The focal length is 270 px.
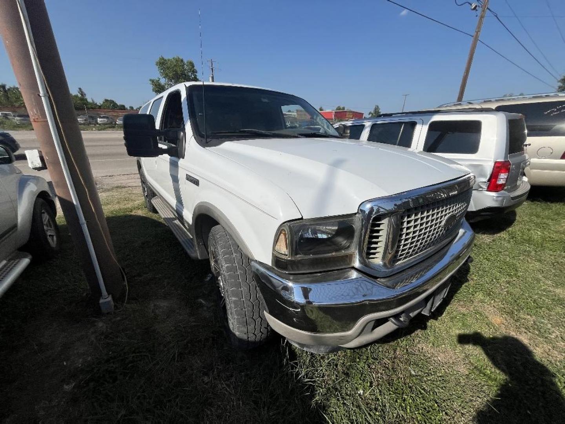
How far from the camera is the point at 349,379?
1841mm

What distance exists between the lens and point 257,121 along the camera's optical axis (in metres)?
2.75

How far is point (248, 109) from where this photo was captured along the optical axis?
9.02 feet

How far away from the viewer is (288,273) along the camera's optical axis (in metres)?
1.42

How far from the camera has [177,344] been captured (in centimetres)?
207

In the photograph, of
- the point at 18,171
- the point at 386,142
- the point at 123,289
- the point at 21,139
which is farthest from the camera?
the point at 21,139

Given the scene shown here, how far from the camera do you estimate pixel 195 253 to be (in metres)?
2.43

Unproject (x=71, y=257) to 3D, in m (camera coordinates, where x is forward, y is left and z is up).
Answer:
(3.33, 2.62, -0.57)

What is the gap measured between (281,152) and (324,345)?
1259 mm

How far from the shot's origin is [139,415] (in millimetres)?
1602

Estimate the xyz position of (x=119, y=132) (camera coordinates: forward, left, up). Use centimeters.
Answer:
(3062, 1868, 913)

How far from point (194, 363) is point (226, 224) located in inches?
41.2

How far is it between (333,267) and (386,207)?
42cm

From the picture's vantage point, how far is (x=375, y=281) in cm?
144

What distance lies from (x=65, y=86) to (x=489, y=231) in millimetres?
5585

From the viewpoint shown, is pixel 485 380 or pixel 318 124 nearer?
pixel 485 380

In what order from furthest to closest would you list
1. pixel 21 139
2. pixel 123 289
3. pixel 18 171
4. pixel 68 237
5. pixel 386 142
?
1. pixel 21 139
2. pixel 386 142
3. pixel 68 237
4. pixel 18 171
5. pixel 123 289

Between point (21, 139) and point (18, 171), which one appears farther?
point (21, 139)

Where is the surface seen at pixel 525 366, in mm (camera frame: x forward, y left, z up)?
(1969, -1786, -1131)

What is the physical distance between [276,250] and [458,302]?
2.26 metres

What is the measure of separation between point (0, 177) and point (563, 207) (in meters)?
8.70

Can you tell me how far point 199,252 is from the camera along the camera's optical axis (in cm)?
242

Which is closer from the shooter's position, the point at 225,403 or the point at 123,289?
the point at 225,403
